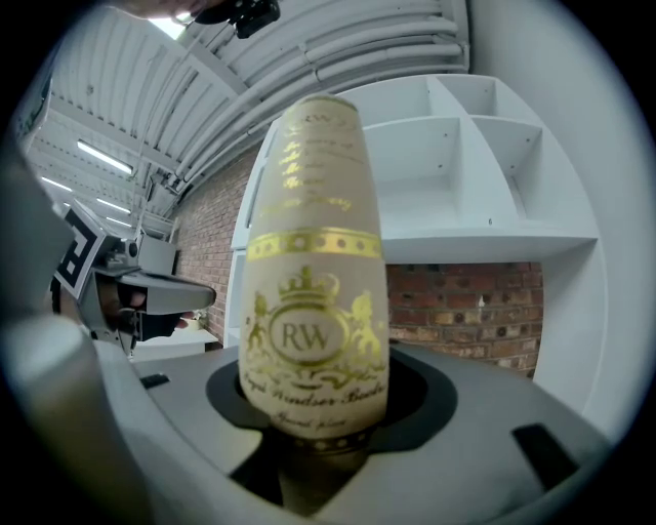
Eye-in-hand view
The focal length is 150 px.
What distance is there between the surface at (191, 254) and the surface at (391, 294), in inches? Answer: Straight line: 78.2 inches.
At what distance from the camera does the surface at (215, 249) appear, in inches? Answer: 44.3 inches from the camera.
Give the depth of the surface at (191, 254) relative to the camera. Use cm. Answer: Roughly 140.4 centimeters.
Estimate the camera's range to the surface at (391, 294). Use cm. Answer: That's 52.6 centimeters.
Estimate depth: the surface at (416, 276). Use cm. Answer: 50.1 centimeters, roughly.
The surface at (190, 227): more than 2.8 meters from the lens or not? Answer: no
